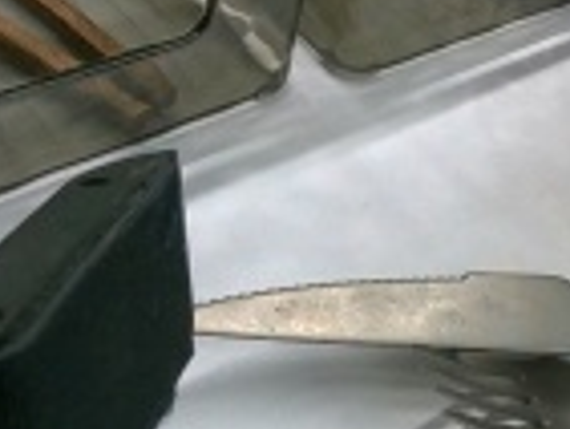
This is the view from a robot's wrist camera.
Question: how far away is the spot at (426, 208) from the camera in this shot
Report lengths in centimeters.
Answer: It's roughly 23.6 centimeters from the lens.

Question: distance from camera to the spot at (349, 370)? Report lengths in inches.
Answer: 7.9 inches or so.

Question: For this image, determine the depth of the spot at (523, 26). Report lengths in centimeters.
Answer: It's roughly 30.0 centimeters from the lens.

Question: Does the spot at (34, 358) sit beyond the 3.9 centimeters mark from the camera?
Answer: Yes.

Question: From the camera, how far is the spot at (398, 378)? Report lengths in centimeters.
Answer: 20.0 centimeters or so.

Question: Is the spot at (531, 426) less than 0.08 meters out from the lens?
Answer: No.

